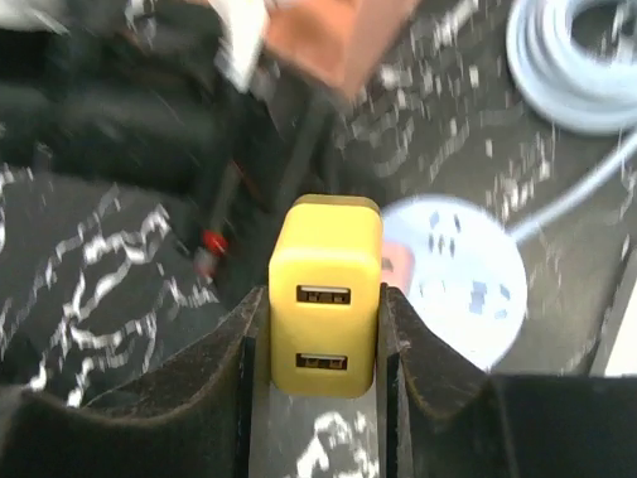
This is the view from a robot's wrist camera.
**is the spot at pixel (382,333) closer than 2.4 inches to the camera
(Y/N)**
N

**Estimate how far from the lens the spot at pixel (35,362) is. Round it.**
About 17 inches.

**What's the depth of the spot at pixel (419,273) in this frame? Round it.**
Maybe 13 inches.

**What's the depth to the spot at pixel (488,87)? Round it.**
Its depth is about 14 inches.

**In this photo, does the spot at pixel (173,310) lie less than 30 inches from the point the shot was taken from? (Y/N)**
Y

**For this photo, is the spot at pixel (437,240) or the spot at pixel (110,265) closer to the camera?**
The spot at pixel (437,240) is nearer.

